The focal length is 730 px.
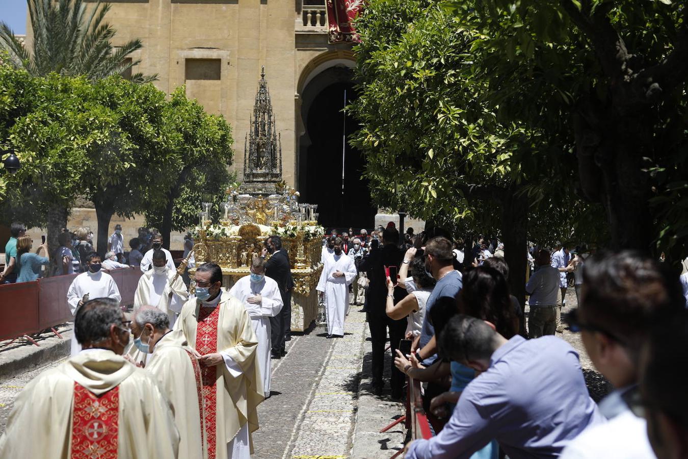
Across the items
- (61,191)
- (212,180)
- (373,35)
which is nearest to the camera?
(373,35)

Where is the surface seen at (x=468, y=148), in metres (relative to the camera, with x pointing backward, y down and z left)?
(-9.43, -1.05, -1.61)

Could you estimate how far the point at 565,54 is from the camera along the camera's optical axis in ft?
20.0

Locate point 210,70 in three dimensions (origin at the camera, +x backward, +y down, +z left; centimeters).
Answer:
(-3528, -767, 646)

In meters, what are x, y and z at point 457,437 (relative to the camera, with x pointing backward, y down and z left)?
(-2.76, 0.79, -0.43)

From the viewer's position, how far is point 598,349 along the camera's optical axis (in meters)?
2.10

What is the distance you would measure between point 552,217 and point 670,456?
10167 millimetres

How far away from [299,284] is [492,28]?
33.8 ft

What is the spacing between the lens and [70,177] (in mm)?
21141

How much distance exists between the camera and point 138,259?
1977 cm

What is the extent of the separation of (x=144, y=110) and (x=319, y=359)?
54.0ft

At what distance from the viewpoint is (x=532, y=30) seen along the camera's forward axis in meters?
5.29

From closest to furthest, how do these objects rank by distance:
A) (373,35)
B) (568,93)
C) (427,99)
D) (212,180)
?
(568,93), (427,99), (373,35), (212,180)

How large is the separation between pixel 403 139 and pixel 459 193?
1079 mm

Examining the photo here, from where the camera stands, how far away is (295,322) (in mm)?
15508

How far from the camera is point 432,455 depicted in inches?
113

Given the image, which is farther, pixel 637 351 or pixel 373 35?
pixel 373 35

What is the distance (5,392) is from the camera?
9.97m

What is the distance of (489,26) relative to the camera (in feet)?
18.4

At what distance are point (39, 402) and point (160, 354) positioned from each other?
3.76 feet

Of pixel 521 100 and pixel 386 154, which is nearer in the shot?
pixel 521 100

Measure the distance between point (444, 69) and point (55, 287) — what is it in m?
8.31

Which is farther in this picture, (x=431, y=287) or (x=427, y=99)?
(x=427, y=99)
